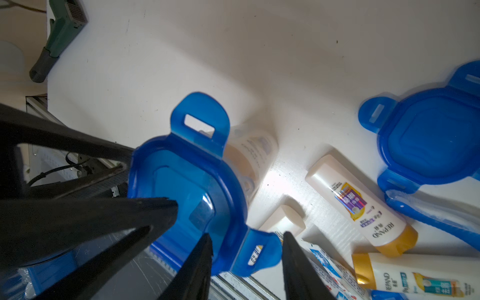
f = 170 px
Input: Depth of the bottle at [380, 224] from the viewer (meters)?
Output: Around 0.174 m.
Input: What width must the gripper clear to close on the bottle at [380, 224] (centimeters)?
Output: It's about 3.5 cm across.
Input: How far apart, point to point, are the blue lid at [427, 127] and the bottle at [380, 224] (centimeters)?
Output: roughly 9.9 cm
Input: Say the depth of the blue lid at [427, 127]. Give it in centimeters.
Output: Close to 15.9 cm.
